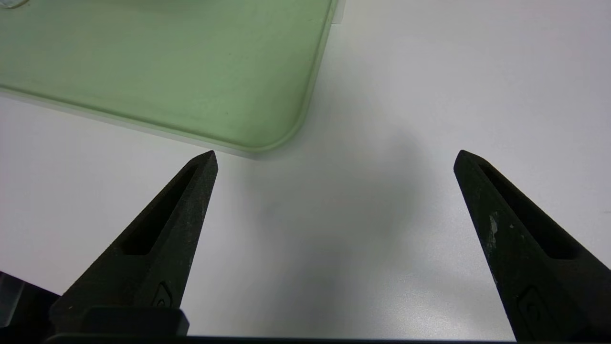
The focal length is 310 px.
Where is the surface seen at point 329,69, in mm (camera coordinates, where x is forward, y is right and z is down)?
(222, 15, -75)

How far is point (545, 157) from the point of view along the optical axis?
7.38 inches

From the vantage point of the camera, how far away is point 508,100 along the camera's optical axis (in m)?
0.196

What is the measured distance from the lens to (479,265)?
0.185m

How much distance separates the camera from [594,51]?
19.1cm

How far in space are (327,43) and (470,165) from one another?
15.8 centimetres

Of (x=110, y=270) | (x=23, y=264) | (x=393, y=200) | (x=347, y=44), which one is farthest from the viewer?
(x=23, y=264)

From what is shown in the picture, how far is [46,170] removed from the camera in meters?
0.258

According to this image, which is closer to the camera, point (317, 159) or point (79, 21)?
point (317, 159)

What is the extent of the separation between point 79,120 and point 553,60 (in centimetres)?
35.6

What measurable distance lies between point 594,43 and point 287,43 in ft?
0.650

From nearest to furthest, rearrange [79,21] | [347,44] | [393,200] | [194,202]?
[194,202] < [393,200] < [347,44] < [79,21]

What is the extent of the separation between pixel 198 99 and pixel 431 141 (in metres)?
0.173

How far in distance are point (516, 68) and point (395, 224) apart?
12.8 cm

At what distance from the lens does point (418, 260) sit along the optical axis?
0.632 feet

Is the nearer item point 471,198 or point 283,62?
point 471,198

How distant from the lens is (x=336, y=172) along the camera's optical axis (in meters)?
0.211

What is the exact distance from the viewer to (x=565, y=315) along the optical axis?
2.42 inches

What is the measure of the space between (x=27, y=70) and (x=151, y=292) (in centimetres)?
32.4

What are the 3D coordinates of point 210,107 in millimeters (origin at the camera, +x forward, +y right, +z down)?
(235, -74, -50)

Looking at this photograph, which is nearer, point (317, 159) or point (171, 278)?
point (171, 278)

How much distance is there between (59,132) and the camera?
261mm

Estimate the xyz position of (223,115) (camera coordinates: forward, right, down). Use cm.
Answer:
(23.2, -6.4, -4.4)
